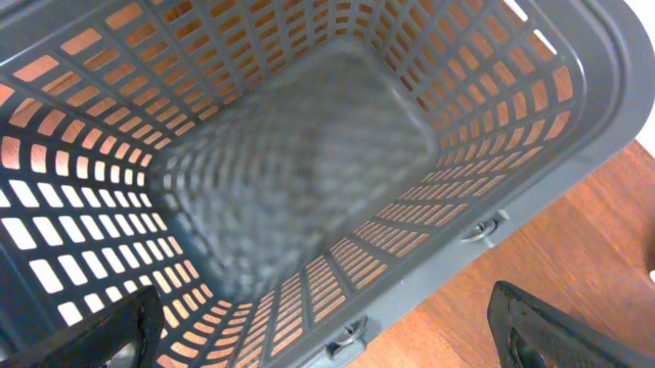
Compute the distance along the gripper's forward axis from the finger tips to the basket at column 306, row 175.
About 34.0 cm along the axis.

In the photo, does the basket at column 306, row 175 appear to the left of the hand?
yes

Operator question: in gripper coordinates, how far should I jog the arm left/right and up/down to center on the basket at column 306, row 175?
Go 3.1 cm left and 11.4 cm down.

